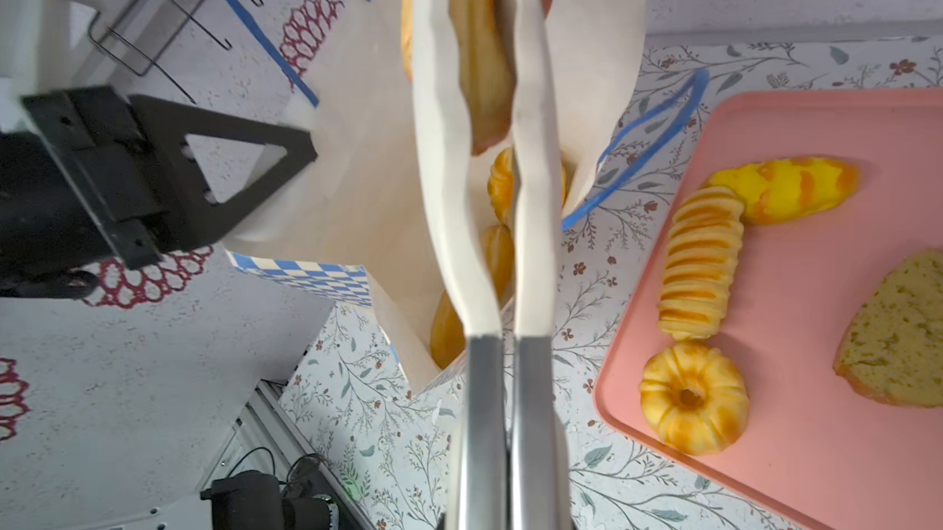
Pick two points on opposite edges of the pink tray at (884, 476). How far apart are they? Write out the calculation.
Physical size: about 38.2 cm
Edge pixels: (779, 514), (884, 90)
Apparent size = sqrt((884 - 779)^2 + (514 - 90)^2) = 437 px
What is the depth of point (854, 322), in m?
0.29
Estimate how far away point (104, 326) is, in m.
0.51
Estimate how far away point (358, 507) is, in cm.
48.9
